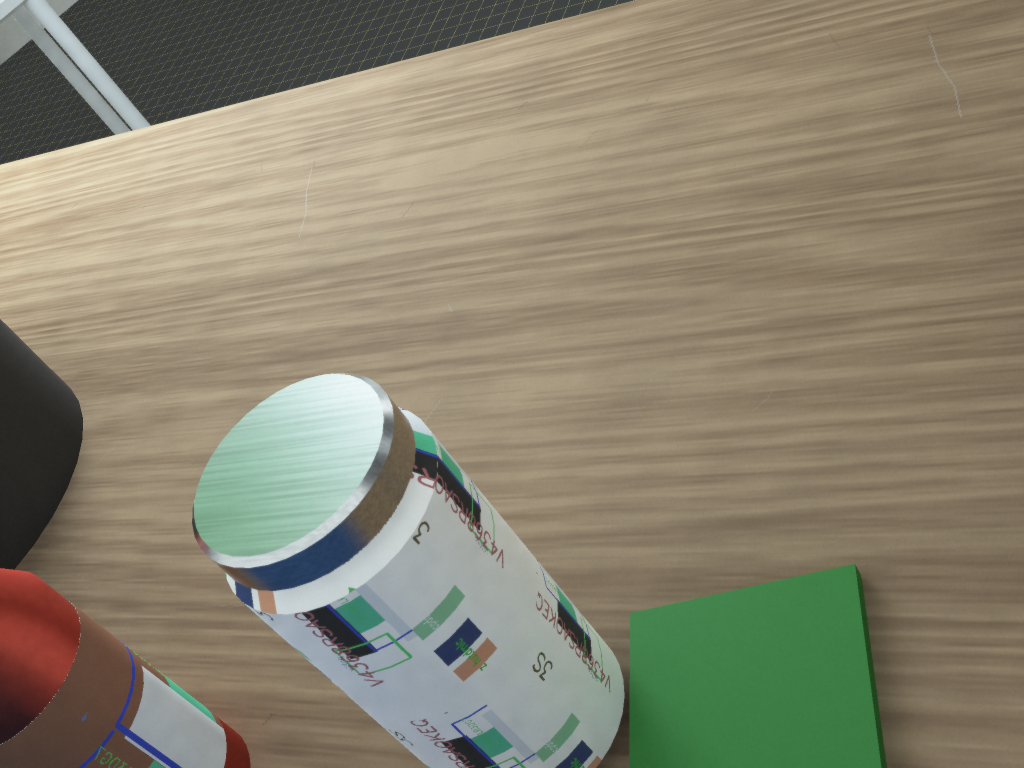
Between the jar at (404, 582) and the point at (112, 126), the greater distance from the camera belongs to the point at (112, 126).
The camera sees the point at (706, 665) at a depth of 422 millimetres.
For the point at (395, 541) versus the point at (688, 745), the deeper object is the point at (688, 745).
The picture puts the point at (654, 669) at a depth of 430 millimetres.
The distance between the camera and the point at (767, 173) comes out to 573 millimetres.
The point at (521, 577) sits 383 millimetres from the camera.
Measured in 3D, the distance from the point at (112, 126) to the point at (767, 173) is 2244 millimetres.
